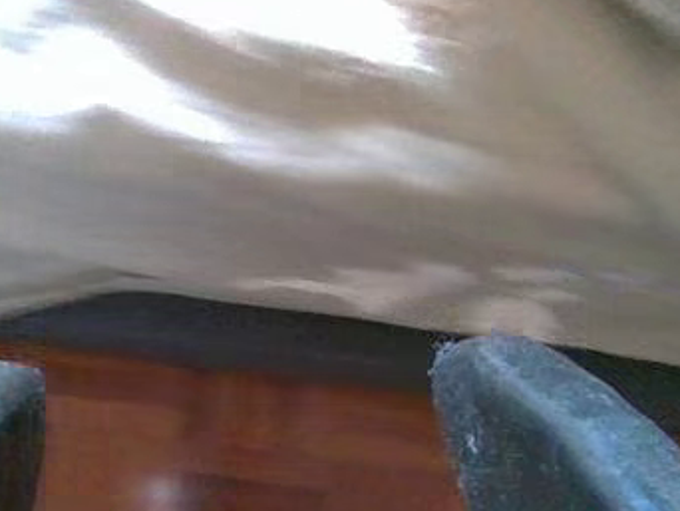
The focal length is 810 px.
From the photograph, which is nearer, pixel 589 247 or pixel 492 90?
pixel 492 90

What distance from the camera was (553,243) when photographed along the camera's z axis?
0.352 m

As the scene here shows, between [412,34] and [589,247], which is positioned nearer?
[412,34]

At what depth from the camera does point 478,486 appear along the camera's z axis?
0.093 m

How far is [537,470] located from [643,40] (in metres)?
0.226

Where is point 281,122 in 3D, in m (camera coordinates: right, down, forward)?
(-0.022, -0.047, 0.286)

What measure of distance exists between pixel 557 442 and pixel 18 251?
1.067ft

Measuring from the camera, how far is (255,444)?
668 mm

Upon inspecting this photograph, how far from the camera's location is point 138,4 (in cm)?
25.9

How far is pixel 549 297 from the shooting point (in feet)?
1.331

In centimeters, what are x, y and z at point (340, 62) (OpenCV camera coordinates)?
(-0.1, -6.3, 27.2)

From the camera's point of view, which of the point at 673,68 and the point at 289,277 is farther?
the point at 289,277

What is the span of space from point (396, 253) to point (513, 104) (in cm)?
9.9

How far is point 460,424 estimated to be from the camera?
0.098 meters

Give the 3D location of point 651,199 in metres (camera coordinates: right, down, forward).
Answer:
(0.116, -0.020, 0.320)

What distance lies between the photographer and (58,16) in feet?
0.846

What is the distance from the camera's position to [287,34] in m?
0.266

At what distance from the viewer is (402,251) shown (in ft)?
1.184

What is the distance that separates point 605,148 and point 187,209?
0.519 ft

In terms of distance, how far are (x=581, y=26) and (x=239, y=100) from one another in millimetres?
113

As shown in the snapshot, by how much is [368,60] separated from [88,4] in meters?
0.094
